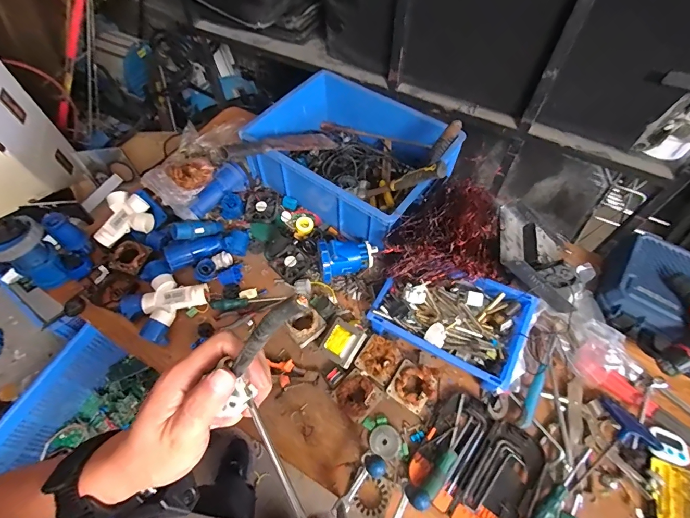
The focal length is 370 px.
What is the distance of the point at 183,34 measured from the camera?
5.471 ft

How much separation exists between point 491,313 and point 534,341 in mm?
136

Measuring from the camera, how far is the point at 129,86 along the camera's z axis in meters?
2.061

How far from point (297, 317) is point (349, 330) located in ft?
0.472

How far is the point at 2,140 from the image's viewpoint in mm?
1143

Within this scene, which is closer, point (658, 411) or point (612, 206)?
point (658, 411)

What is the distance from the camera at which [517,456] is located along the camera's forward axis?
723mm

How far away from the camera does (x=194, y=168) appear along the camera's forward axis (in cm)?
95.6

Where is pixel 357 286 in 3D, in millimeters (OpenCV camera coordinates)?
(31, 69, 931)

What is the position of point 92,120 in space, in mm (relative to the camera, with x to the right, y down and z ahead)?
(-1142, -626, 1690)

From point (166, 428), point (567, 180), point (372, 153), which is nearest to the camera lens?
point (166, 428)

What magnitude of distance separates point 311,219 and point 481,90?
571 mm

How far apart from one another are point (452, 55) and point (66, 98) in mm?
1591

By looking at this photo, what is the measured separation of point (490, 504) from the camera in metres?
0.708

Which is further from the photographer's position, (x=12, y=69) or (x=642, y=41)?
(x=12, y=69)

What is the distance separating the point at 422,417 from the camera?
780 mm

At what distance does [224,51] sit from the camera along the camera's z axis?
173.3 cm

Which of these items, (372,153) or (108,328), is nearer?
(108,328)

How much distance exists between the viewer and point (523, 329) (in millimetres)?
785

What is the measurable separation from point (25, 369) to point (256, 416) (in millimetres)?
1818

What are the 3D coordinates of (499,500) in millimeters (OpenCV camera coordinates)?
(293, 458, 706)

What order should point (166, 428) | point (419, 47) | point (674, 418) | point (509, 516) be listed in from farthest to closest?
point (419, 47) → point (674, 418) → point (509, 516) → point (166, 428)

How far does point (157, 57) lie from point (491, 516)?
209.6 cm
